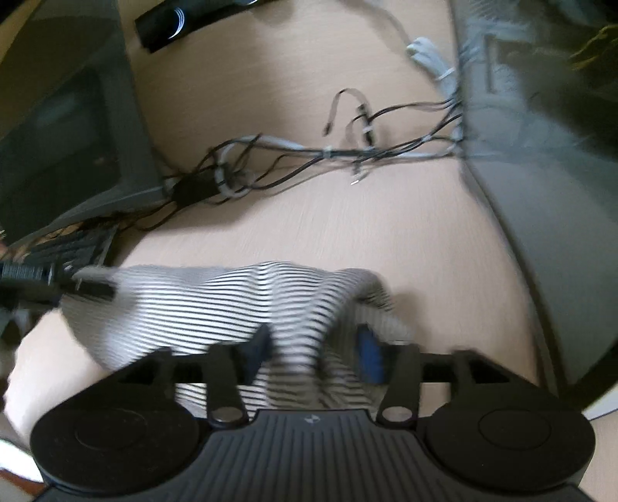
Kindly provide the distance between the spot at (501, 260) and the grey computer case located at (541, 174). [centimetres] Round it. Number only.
11
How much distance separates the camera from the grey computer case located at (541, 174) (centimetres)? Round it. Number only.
15
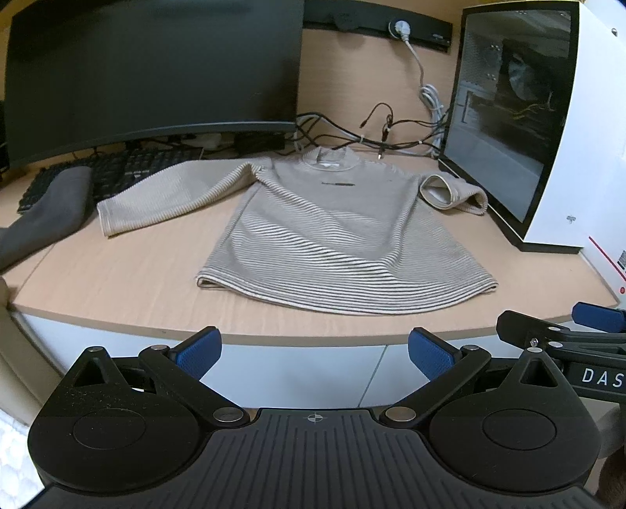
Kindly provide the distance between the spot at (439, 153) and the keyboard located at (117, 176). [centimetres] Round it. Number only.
68
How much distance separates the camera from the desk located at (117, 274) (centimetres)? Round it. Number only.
28
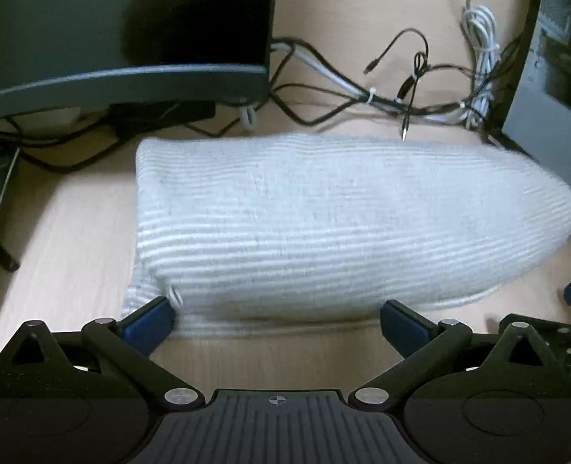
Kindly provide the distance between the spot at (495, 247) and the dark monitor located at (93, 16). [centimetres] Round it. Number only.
24
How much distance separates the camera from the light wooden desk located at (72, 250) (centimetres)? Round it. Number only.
17
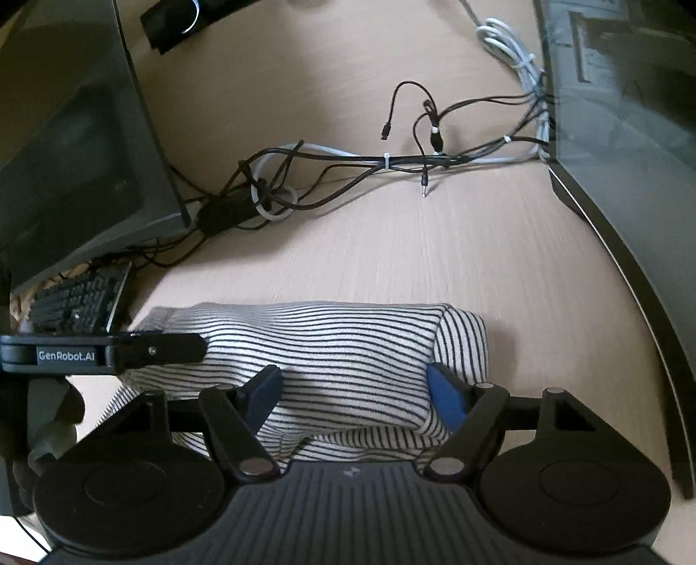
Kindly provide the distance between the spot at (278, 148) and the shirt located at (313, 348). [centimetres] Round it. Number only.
26
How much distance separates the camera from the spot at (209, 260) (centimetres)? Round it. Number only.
38
